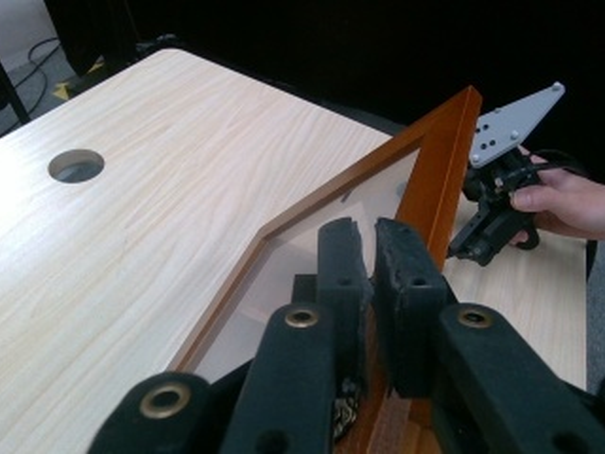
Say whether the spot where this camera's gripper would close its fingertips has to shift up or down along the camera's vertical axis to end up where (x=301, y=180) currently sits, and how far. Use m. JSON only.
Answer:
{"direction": "up", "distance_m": 0.058}

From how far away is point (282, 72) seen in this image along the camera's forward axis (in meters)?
1.059

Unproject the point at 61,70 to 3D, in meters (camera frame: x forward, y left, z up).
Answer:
(1.630, 0.930, 0.604)

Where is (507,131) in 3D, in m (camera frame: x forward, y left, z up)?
(0.319, -0.165, 0.077)

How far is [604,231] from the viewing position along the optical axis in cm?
35.7

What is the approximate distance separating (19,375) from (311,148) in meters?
0.345

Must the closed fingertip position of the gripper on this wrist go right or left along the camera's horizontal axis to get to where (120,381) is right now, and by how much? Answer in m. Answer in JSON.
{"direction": "left", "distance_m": 0.144}

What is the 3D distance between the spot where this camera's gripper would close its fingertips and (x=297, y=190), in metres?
0.333

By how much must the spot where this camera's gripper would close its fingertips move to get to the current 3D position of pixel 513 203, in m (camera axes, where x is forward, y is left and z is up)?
(0.223, -0.162, 0.028)

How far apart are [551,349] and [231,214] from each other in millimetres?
324

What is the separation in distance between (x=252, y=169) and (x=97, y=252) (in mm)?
174

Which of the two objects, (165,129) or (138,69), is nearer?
(165,129)

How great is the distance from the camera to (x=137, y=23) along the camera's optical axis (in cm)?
126.6

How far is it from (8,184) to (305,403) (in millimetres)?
436

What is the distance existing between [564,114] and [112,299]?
0.815m

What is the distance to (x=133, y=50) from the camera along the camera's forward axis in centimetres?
129.3

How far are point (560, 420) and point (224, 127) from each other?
47.8 centimetres

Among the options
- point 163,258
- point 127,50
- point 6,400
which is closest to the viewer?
point 6,400

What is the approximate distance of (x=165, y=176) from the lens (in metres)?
0.425

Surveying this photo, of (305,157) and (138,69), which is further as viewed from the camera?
(138,69)

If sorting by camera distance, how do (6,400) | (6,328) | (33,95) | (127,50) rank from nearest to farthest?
(6,400)
(6,328)
(127,50)
(33,95)

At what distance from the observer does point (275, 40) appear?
1012 mm

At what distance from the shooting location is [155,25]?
1222 mm

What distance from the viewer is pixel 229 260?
373mm

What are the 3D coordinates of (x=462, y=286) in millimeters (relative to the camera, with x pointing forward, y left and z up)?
(390, -155, -58)

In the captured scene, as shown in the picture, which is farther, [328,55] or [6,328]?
[328,55]

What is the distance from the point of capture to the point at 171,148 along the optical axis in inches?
17.78
